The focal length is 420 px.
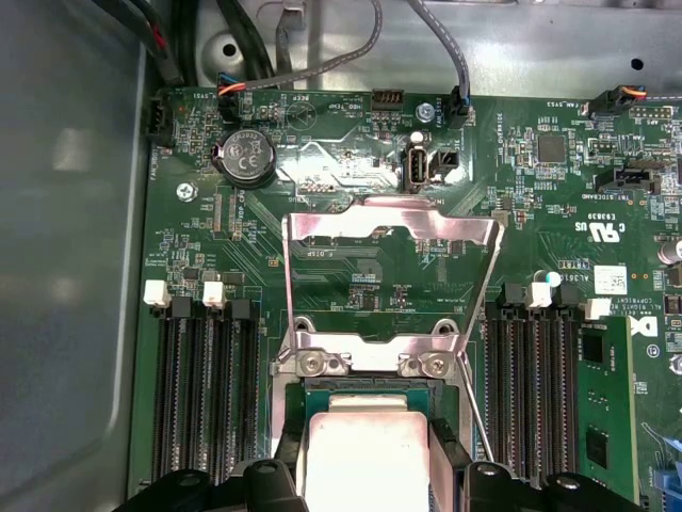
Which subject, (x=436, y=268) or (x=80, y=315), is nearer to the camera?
(x=80, y=315)

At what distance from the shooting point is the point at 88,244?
0.438 feet

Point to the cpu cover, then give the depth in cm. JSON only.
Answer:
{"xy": [396, 213], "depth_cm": 11.6}

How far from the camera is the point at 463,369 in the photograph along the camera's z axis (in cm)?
15.8

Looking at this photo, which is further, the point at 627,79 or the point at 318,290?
the point at 627,79

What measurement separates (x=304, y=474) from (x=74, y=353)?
8.1 cm

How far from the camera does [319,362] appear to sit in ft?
0.51

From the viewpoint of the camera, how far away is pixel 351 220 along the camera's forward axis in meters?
0.12

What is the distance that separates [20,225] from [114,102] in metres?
0.06

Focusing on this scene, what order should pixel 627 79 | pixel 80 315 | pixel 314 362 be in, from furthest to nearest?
pixel 627 79 > pixel 314 362 > pixel 80 315

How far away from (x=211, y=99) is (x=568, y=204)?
150 mm

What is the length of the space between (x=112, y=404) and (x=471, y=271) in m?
0.14

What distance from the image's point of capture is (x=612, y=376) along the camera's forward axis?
13.8 cm

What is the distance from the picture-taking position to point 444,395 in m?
0.16

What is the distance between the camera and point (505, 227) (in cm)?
16.6

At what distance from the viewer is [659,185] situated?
0.556 ft

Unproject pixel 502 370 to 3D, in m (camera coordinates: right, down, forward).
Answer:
(0.061, 0.041, 0.159)

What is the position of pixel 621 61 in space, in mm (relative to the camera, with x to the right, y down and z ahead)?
(128, -91, 189)
